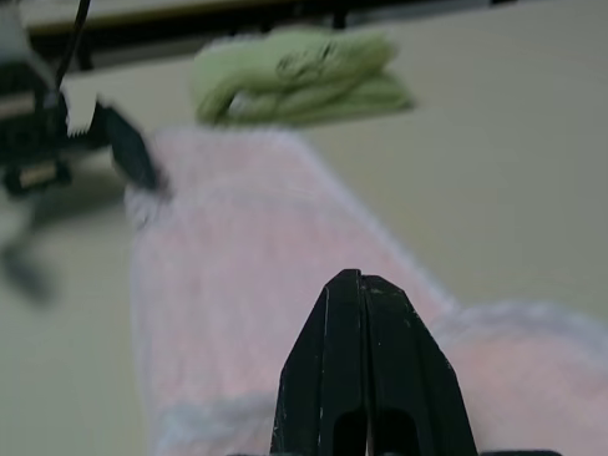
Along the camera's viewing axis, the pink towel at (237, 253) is 23.4 cm out.
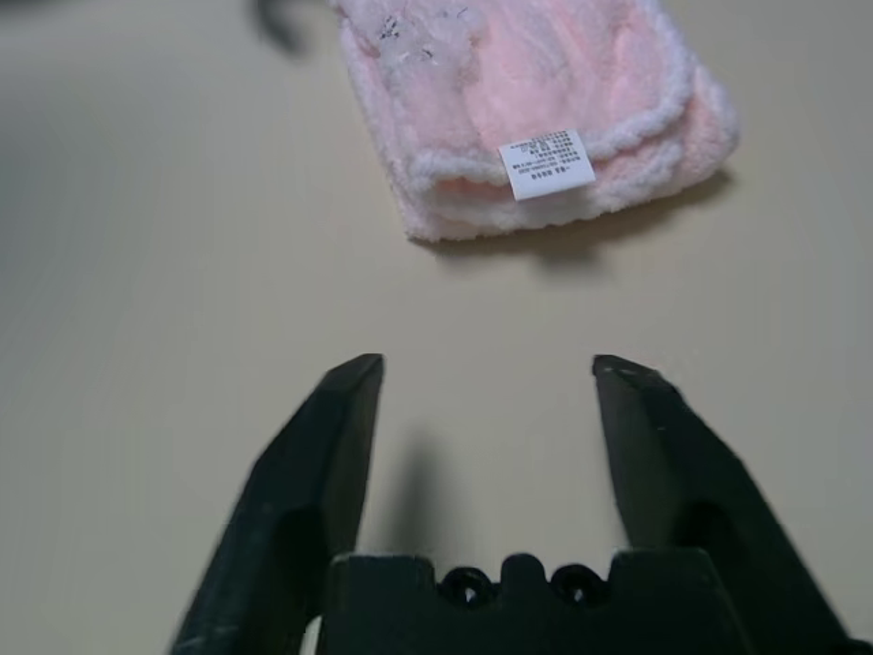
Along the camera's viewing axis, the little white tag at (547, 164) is 17.5 cm out.
